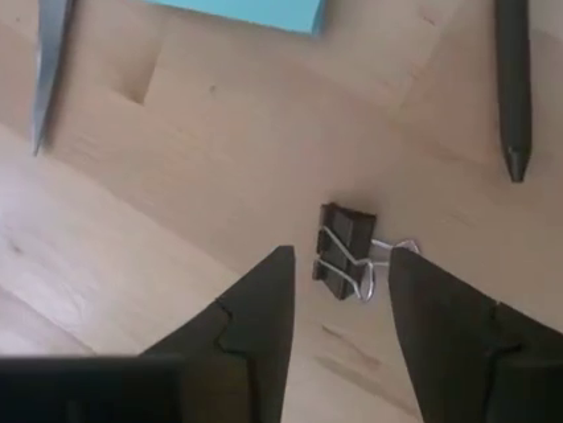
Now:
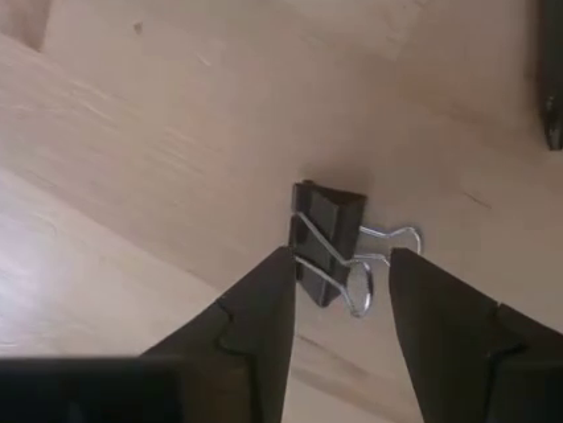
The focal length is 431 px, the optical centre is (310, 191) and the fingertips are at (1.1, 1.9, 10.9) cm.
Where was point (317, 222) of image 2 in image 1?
[338, 234]
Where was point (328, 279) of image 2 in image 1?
[347, 278]
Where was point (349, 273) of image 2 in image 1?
[363, 275]
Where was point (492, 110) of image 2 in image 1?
[469, 151]
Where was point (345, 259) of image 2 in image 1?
[356, 260]
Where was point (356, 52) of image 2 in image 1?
[368, 108]
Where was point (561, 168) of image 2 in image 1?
[523, 196]
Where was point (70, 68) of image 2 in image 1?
[162, 117]
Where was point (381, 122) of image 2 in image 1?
[387, 159]
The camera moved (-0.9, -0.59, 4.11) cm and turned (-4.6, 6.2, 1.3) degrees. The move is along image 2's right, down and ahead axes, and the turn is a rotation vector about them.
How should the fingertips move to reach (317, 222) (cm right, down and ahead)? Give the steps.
In image 1: (338, 234)
Lens distortion: small
With the camera's turn undone = (338, 234) rotated by (4.6, -6.2, -1.3) degrees = (292, 199)
Disparity in x = 292 − 317 = -25 px
Pixels from centre = 292 − 310 = -18 px
Depth = (focal length × move right − pixels from centre × move ahead) / disparity = (431 × (-0.9) − (-18) × 4.11) / (-25) = (-387.9 − (-73.98)) / (-25) = -313.92 / (-25) = 12.6 cm
Right of the camera = (x − centre x) × depth / focal length = (317 − 310) × 12.6 / 431 = 0.2 cm
Down from the camera = (y − centre y) × depth / focal length = (222 − 191) × 12.6 / 431 = 0.9 cm
From the fingertips = (right, down, depth) − fingertips = (0.2, 0.9, 12.6) − (1.1, 1.9, 10.9) = (-0.9, -1.0, 1.7) cm
If I closed now, would that point be between the fingertips? no
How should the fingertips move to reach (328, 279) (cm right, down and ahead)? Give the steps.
In image 1: (347, 278)
Lens distortion: small
With the camera's turn undone = (347, 278) rotated by (4.6, -6.2, -1.3) degrees = (302, 242)
Disparity in y = 242 − 279 = -37 px
Pixels from centre = 242 − 191 = 51 px
Depth = (focal length × move down − pixels from centre × move ahead) / disparity = (431 × (-0.59) − 51 × 4.11) / (-37) = (-254.29 − 209.61) / (-37) = -463.9 / (-37) = 12.5 cm
Right of the camera = (x − centre x) × depth / focal length = (328 − 310) × 12.5 / 431 = 0.5 cm
Down from the camera = (y − centre y) × depth / focal length = (279 − 191) × 12.5 / 431 = 2.6 cm
From the fingertips = (right, down, depth) − fingertips = (0.5, 2.6, 12.5) − (1.1, 1.9, 10.9) = (-0.6, 0.7, 1.6) cm
If I closed now, would that point be between the fingertips? maybe
